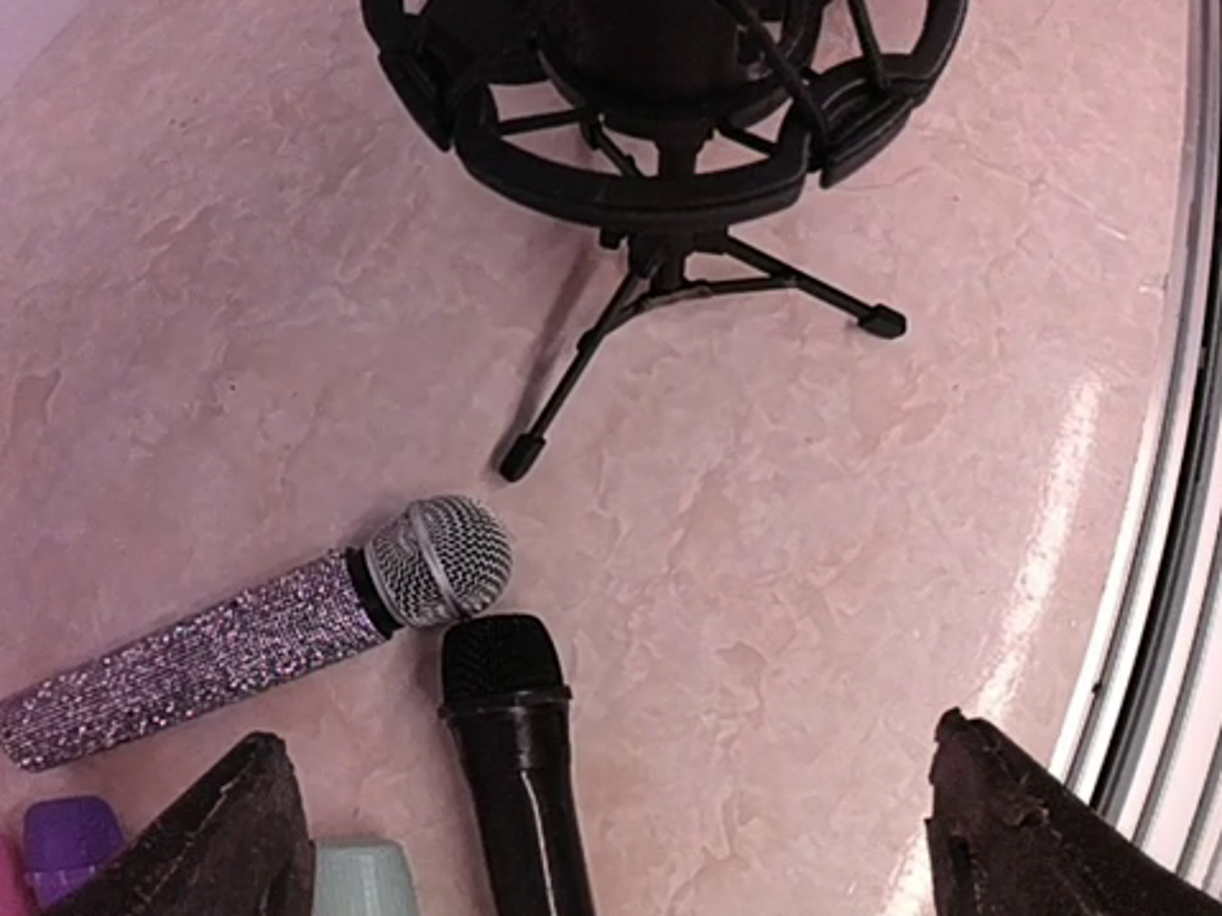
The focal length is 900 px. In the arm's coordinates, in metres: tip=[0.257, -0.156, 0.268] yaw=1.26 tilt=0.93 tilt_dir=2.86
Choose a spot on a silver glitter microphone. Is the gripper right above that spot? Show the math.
Silver glitter microphone: at (437, 567)
Going straight down, the gripper lands at: (640, 769)
Error right in the picture ≈ -0.072 m
Error up in the picture ≈ 0.074 m
Picture right, in the arm's axes = (cos(yaw), sin(yaw)) = (cos(1.26), sin(1.26)) = (0.306, 0.952)
Picture up, in the arm's axes = (-sin(yaw), cos(yaw)) = (-0.952, 0.306)
Move = error right * picture right + error up * picture up = -0.072 * (0.306, 0.952) + 0.074 * (-0.952, 0.306) = (-0.092, -0.046) m
New position = tip + move = (0.257, -0.156) + (-0.092, -0.046) = (0.165, -0.202) m
Distance to move = sqrt((-0.092)^2 + (-0.046)^2) = 0.103 m
Lined up (within 0.02 m)? 0.103 >= 0.02, so no
